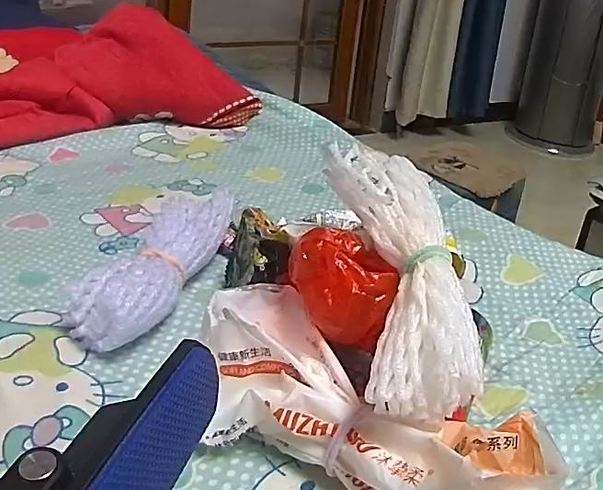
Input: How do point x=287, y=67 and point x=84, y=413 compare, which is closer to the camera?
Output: Going with point x=84, y=413.
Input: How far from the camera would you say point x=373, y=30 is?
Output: That's 217.3 centimetres.
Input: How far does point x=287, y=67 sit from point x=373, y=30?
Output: My estimate is 38.4 centimetres.
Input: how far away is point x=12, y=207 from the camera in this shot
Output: Approximately 41.5 centimetres.
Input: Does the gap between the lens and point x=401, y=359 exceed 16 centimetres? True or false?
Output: true
